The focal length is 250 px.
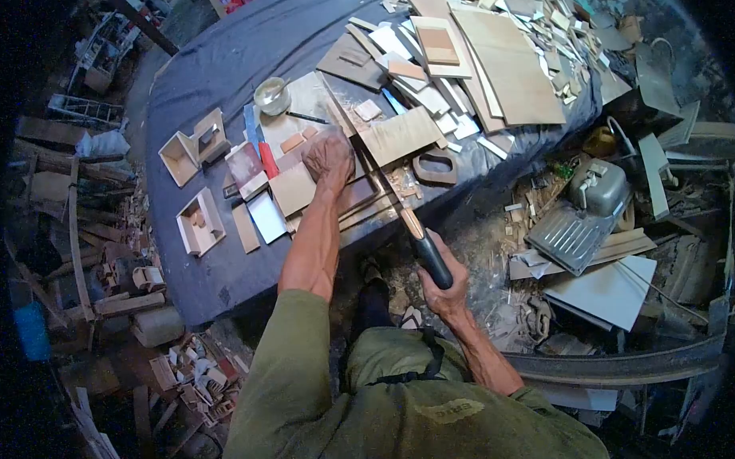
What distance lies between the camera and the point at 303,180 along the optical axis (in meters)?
0.480

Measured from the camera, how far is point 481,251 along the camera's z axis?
49.27 inches

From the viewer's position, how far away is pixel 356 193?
1.620 feet

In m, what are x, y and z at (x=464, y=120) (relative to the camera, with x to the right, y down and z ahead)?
(0.240, -0.273, 0.535)

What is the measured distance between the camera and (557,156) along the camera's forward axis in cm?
121.5

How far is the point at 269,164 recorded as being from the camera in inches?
20.16

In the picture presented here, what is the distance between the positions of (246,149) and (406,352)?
1.906 ft

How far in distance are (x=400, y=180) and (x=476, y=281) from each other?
978 millimetres

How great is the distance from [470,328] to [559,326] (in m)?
1.290

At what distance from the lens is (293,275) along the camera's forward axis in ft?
0.968

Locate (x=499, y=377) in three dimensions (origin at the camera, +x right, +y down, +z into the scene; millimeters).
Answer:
(210, 242, 302)

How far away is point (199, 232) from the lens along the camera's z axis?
556 mm

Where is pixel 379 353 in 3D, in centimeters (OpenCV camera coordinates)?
(2.3, 27.1, 48.7)

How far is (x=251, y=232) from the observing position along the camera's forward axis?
0.531 metres

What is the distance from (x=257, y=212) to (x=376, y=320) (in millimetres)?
724

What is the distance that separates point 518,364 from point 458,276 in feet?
3.799

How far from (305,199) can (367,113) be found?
26.2 centimetres

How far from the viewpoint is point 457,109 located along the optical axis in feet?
1.665
